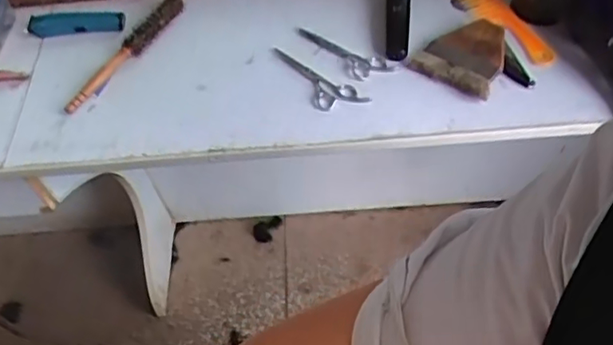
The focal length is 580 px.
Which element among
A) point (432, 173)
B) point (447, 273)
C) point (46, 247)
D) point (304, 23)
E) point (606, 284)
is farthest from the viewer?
point (46, 247)

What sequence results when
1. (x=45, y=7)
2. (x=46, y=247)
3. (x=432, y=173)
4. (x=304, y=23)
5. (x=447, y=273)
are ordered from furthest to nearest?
(x=46, y=247), (x=432, y=173), (x=45, y=7), (x=304, y=23), (x=447, y=273)

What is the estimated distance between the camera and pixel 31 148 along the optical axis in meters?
0.792

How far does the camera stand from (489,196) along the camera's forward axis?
146.8 centimetres

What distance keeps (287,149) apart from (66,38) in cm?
41.0

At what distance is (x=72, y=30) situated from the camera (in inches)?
35.00

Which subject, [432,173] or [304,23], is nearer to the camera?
[304,23]

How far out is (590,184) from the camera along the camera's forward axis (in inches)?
8.17

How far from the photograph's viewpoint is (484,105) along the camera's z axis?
775 mm

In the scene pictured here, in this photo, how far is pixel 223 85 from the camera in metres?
0.828

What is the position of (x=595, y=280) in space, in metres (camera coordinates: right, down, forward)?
(0.098, 0.037, 0.196)

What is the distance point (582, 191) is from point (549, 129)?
1.976ft

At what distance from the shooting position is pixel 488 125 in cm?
75.6

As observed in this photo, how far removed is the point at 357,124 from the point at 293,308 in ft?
2.370

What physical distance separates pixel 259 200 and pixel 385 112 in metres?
0.701

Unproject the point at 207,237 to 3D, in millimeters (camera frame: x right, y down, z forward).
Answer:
(-265, 175, 1549)

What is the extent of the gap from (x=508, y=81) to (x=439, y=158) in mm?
405

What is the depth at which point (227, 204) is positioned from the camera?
147.3 cm

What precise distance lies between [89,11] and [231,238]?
2.551 ft

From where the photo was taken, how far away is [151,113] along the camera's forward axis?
84.8 centimetres

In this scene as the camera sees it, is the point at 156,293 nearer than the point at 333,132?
No

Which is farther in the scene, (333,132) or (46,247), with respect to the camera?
(46,247)

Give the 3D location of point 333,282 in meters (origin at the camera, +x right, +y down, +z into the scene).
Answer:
(0.066, 0.270, 1.418)
